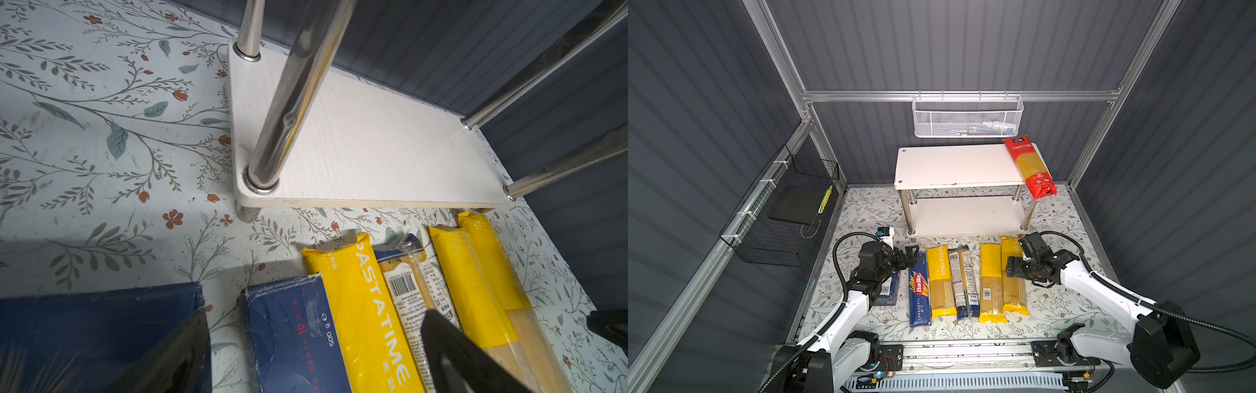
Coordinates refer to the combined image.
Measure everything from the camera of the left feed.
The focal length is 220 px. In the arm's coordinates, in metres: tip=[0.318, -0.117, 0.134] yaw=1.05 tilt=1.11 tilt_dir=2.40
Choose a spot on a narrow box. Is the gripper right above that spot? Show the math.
Narrow box: at (292, 339)
Where the gripper would land: (262, 337)
Offset right in the picture ≈ 0.022 m
Offset up in the picture ≈ 0.000 m
Picture right, in the arm's axes = (cos(yaw), sin(yaw)) = (cos(1.05), sin(1.05)) = (0.498, 0.867)
Picture up, in the arm's axes = (-sin(yaw), cos(yaw)) = (-0.867, 0.498)
Move = offset right × picture right + offset up × picture up = 0.022 × (0.498, 0.867) + 0.000 × (-0.867, 0.498) = (0.011, 0.019) m
New position = tip + move = (0.318, -0.117) + (0.011, 0.019) = (0.329, -0.098) m
Length of the move = √(0.011² + 0.019²) = 0.022 m
Lined up (within 0.02 m)? 0.022 ≥ 0.02, so no
